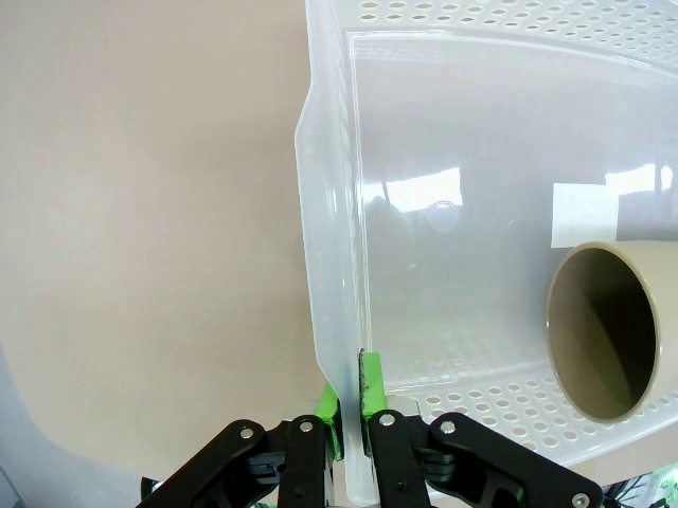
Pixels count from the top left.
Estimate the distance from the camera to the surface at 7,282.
0.282 meters
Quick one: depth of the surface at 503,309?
0.224 meters
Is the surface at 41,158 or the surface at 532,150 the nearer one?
the surface at 532,150
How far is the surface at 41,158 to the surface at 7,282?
0.144 meters
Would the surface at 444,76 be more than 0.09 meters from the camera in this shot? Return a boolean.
true
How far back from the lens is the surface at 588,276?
0.191 meters
